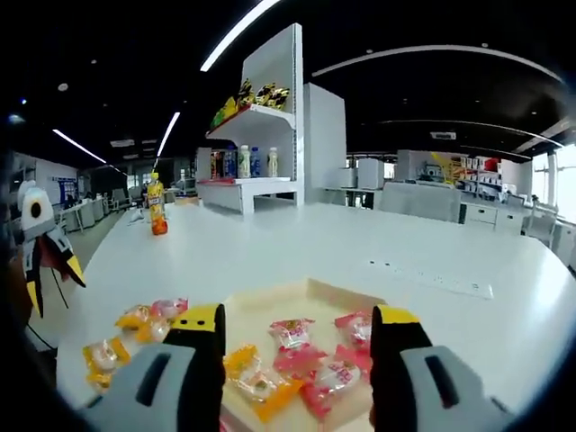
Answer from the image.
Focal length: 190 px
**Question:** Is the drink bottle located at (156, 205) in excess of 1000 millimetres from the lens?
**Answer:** no

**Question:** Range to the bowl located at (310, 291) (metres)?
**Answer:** 0.250 metres.

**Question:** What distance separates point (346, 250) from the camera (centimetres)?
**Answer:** It's about 44.1 centimetres away.

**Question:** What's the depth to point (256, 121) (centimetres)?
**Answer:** 94.8 centimetres.

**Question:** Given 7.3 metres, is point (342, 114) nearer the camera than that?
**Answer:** yes

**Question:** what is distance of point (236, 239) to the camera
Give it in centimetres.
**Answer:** Maybe 52.2 centimetres.

